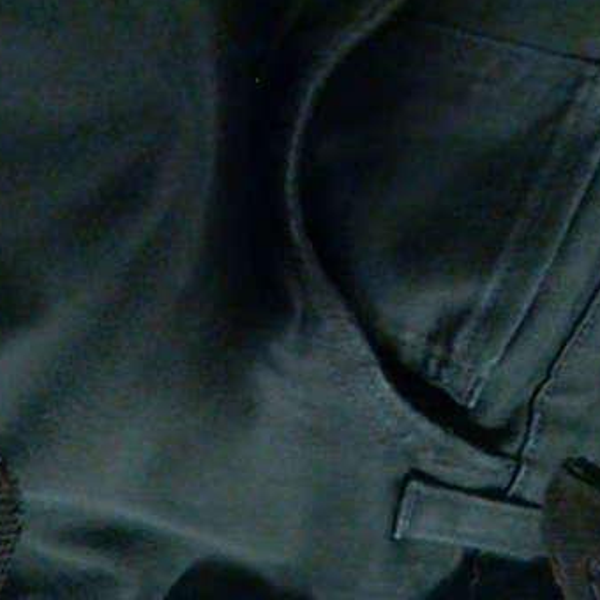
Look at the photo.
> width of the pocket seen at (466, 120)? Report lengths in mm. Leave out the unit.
61
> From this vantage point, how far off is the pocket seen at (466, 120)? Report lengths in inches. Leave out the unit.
5.0
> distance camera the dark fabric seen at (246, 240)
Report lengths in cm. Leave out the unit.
14.5
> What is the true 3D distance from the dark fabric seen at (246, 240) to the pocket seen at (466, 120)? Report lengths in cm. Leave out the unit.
5.9
